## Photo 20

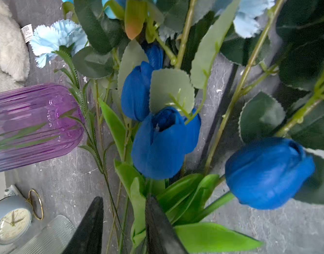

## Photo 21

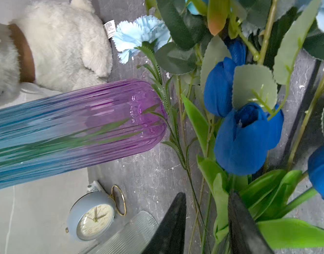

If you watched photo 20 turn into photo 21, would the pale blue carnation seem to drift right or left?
right

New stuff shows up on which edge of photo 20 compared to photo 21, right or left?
right

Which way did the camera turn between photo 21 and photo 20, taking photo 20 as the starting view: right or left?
left

